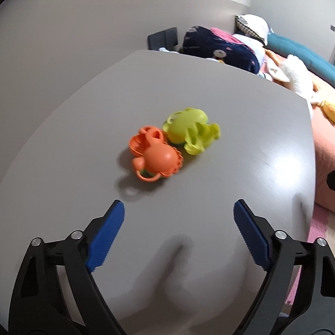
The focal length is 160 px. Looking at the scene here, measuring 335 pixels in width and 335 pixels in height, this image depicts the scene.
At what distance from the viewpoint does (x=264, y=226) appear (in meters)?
0.075

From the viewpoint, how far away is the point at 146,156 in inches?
6.32

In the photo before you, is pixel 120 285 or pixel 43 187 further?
pixel 43 187

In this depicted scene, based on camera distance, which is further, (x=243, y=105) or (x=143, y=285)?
(x=243, y=105)

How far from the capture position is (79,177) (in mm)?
188

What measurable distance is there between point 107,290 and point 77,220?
0.087 meters

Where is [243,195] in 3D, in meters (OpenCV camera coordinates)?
(0.084, 0.032, 0.161)

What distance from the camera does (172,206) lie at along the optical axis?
16.2 centimetres

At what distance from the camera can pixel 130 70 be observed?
1.036 ft

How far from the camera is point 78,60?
0.256 meters

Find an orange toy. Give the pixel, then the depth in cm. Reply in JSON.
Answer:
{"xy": [157, 157], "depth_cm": 15.9}

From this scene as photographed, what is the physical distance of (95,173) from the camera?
18.8 centimetres

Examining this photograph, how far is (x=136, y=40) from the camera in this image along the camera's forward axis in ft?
1.170

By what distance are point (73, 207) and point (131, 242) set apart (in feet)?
0.280

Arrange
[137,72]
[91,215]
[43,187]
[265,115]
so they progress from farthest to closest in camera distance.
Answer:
[137,72]
[265,115]
[43,187]
[91,215]

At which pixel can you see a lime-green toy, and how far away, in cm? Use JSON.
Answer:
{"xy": [192, 130], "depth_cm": 17.7}

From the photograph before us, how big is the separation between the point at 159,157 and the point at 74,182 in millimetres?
121

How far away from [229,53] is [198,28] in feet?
0.561

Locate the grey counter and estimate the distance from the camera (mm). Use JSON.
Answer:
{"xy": [243, 144], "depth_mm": 194}

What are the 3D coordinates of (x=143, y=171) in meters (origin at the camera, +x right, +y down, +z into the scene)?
(-0.024, 0.004, 0.162)
